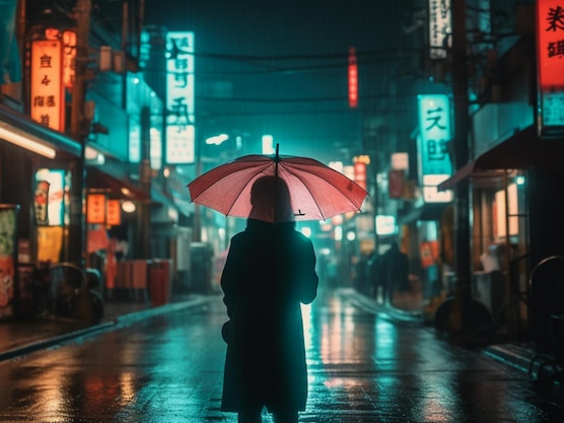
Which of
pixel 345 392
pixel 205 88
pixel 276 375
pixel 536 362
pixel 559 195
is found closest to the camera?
pixel 276 375

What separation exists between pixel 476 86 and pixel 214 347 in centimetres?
1083

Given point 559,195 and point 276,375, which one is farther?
point 559,195

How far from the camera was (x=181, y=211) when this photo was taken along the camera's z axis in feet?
142

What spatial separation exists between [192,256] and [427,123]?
2098 centimetres

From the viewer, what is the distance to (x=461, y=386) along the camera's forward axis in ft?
35.4

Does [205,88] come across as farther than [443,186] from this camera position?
Yes

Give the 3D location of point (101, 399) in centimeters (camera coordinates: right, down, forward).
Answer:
(-202, 211, 971)

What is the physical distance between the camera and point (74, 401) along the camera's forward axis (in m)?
9.54

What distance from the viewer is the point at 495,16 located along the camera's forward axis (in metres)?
22.6

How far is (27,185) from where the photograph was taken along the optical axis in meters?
24.7

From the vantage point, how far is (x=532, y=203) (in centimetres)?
1613

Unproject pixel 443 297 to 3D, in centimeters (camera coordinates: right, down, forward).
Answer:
(409, 218, 2188)

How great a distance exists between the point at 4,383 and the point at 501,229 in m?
14.1

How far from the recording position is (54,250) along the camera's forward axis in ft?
85.6

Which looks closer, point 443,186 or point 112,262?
point 443,186

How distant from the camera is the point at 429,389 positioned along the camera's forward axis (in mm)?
10548

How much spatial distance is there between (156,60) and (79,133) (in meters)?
23.1

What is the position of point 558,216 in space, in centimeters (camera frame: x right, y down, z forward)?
(514, 9, 1612)

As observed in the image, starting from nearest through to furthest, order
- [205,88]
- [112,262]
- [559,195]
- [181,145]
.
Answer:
[559,195], [112,262], [181,145], [205,88]

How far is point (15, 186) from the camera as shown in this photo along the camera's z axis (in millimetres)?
23950

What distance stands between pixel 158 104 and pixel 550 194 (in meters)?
31.5

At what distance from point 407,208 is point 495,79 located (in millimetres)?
26214
